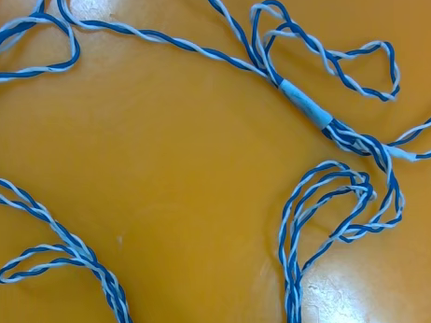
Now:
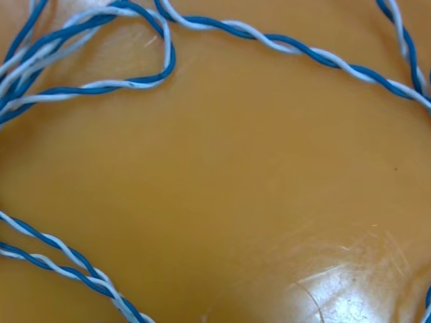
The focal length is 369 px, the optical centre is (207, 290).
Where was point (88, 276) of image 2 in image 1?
[31, 207]
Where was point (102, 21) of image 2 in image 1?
[26, 26]
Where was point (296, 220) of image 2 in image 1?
[179, 162]
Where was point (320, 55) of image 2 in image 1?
[181, 43]
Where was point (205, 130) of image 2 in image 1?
[106, 99]
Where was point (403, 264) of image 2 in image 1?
[264, 192]
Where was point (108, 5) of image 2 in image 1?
[29, 15]
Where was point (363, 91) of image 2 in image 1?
[215, 66]
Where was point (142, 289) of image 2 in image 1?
[72, 217]
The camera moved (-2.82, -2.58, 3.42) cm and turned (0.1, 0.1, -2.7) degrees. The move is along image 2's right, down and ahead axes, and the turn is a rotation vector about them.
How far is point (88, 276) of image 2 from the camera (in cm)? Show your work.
Same point in image 1: (31, 207)
Lens distortion: small
With the camera's turn undone = (31, 207) rotated by (-0.1, -0.1, 2.7) degrees = (34, 199)
Parallax in y = 199 - 276 = -77 px
Pixels from centre = 199 - 290 = -91 px
Depth = (focal length × move down - pixels from centre × move ahead) / parallax = (369 × (-2.58) - (-91) × 3.42) / (-77) = (-952.02 - (-311.22)) / (-77) = -640.8 / (-77) = 8.3 cm
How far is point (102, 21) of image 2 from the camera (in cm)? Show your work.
Same point in image 1: (26, 26)
Lens distortion: small
With the camera's turn undone = (26, 26) rotated by (-0.1, -0.1, 2.7) degrees = (38, 19)
Parallax in x = 38 - 102 = -64 px
Pixels from centre = 38 - 207 = -169 px
Depth = (focal length × move right - pixels from centre × move ahead) / parallax = (369 × (-2.82) - (-169) × 3.42) / (-64) = (-1040.58 - (-577.98)) / (-64) = -462.6 / (-64) = 7.2 cm
